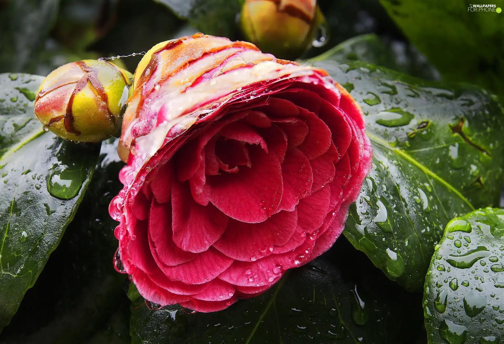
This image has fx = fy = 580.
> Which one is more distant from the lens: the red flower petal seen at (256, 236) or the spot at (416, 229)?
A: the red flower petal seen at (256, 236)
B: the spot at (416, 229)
B
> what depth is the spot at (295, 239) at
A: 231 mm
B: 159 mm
B
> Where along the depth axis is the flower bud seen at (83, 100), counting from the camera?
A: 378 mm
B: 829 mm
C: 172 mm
C
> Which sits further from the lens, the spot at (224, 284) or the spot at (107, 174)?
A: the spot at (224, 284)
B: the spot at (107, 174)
B
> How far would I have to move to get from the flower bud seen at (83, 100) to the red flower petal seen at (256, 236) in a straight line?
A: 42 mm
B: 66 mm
B
